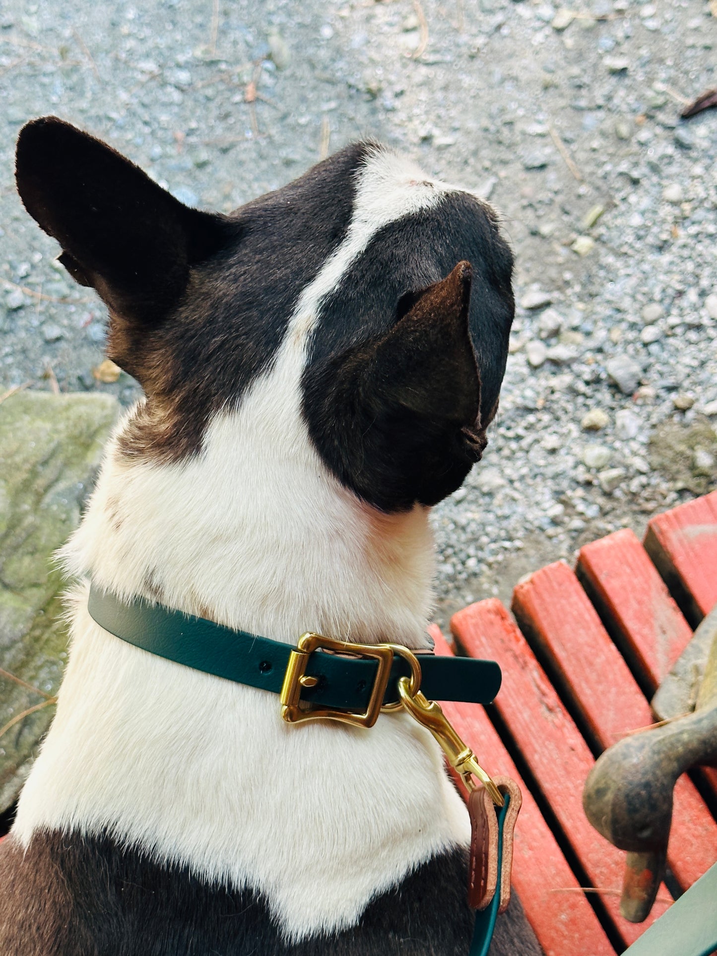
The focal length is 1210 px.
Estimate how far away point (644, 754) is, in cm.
45.0
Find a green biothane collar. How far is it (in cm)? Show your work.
Location: (274, 657)
Edges: (94, 619), (492, 697)
Size in pixels = √((492 - 94)² + (697 - 619)²) = 406 px
Real size ≈ 16.1 cm
Distance from the camera = focal length · real size / size in pixels = 1210 · 16.1 / 406 = 48.0 cm
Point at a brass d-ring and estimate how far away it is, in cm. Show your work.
Location: (411, 678)
Edges: (400, 709), (408, 649)
Size in pixels = √((408 - 400)² + (709 - 649)²) = 61 px
Real size ≈ 2.5 cm
Distance from the camera = focal length · real size / size in pixels = 1210 · 2.5 / 61 = 49.6 cm
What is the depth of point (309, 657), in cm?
47.2
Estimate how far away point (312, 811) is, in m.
0.48
